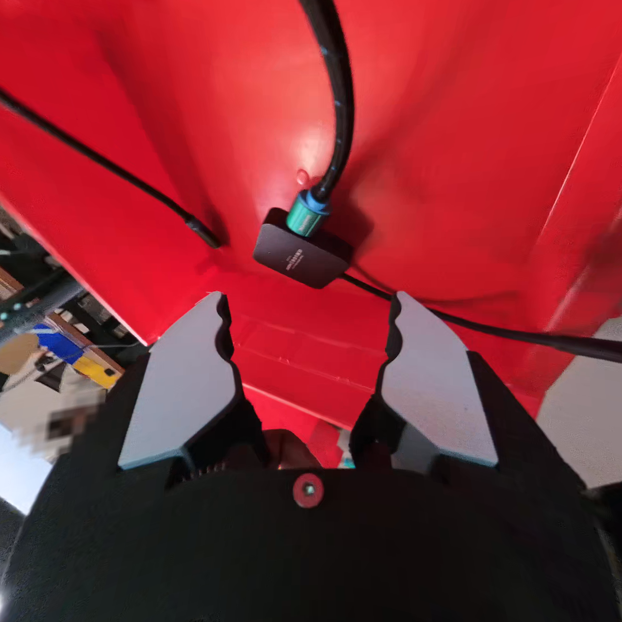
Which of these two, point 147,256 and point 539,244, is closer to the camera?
point 539,244

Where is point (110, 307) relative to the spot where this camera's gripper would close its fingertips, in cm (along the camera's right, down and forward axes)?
(-16.0, 0.7, 6.5)

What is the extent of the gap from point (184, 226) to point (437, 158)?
0.696ft

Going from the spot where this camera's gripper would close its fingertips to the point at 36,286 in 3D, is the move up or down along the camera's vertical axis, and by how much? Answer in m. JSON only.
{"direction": "up", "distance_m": 0.085}

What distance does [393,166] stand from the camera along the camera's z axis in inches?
5.43

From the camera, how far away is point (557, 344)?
103 mm

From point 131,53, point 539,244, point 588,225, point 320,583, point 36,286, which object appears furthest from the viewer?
point 36,286

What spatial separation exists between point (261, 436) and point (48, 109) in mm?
218

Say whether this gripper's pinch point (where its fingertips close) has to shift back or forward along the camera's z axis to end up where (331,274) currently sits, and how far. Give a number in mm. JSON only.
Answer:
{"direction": "forward", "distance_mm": 41}

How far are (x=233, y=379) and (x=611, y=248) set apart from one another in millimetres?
126

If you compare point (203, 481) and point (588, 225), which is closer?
point (203, 481)

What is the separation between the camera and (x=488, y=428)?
6.4 cm

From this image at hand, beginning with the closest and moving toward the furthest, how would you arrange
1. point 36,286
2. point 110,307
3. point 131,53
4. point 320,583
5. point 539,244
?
point 320,583 < point 539,244 < point 131,53 < point 110,307 < point 36,286

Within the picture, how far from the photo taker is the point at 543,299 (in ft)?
0.39

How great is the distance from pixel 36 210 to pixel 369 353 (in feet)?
0.75

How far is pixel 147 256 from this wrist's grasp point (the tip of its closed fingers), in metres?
0.16

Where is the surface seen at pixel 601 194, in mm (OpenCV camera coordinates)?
(97, -39, 87)

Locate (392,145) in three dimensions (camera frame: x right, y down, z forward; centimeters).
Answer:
(4.1, -8.3, 13.1)

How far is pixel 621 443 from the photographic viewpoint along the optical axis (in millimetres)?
207

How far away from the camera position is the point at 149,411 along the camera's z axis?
68mm

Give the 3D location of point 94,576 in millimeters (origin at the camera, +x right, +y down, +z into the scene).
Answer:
(-33, 40, 40)

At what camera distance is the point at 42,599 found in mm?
41

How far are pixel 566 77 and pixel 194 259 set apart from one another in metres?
0.27

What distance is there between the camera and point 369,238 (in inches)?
6.85

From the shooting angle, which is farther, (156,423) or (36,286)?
(36,286)

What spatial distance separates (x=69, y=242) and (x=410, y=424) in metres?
0.23

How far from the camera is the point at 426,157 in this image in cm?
12.8
